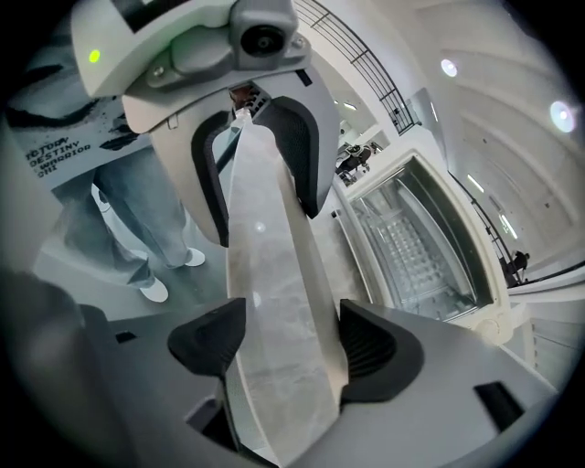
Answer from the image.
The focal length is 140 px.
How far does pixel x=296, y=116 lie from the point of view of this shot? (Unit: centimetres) 9.4 cm
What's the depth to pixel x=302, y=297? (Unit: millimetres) 167 mm
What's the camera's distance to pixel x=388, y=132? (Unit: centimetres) 365.2 cm
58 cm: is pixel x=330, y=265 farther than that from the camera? nope
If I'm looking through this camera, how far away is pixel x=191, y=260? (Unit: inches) 26.0 in
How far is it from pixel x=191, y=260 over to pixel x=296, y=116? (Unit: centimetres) 83.3 cm
